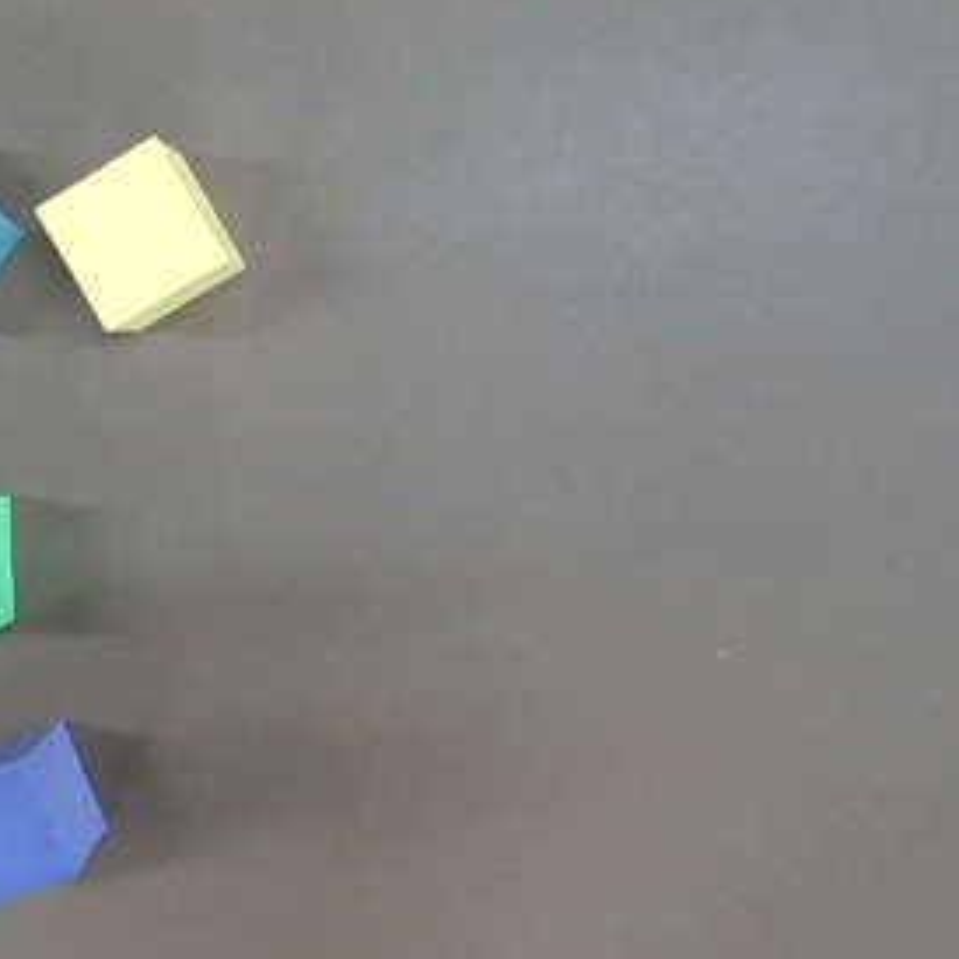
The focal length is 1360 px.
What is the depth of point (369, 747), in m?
0.670
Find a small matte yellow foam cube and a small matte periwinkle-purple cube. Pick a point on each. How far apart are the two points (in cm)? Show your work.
Small matte yellow foam cube: pixel (138, 232), depth ≈ 57.3 cm
Small matte periwinkle-purple cube: pixel (5, 817), depth ≈ 61.3 cm
Difference across the image ≈ 26.6 cm
Depth difference = 61.3 - 57.3 = 4.0 cm
Distance = sqrt(difference across the image^2 + depth difference^2) = sqrt(26.6^2 + 4.0^2) = 26.9 cm
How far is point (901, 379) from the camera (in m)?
0.643
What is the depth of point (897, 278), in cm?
63.6
